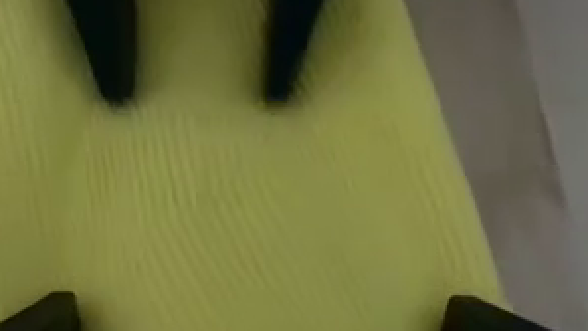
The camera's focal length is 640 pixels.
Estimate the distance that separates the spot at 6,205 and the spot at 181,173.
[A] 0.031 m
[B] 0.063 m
A
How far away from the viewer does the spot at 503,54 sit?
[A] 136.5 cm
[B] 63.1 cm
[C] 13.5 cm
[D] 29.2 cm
C
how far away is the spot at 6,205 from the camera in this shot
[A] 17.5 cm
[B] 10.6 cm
B
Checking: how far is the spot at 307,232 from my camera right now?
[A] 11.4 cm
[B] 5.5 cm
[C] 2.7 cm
A
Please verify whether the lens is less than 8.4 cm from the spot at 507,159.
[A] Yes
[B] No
B
